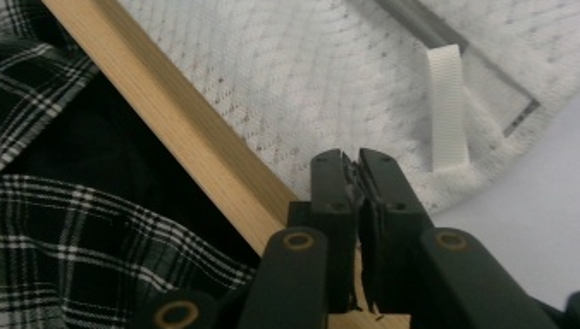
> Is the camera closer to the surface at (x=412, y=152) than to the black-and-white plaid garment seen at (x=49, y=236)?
yes
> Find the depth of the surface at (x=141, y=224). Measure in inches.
8.8 inches
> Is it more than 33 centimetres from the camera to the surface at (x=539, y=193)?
no
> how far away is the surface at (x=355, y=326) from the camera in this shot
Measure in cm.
13.1 centimetres
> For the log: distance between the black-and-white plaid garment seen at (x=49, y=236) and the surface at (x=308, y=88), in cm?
16.2 centimetres
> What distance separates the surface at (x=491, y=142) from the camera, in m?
0.141 metres
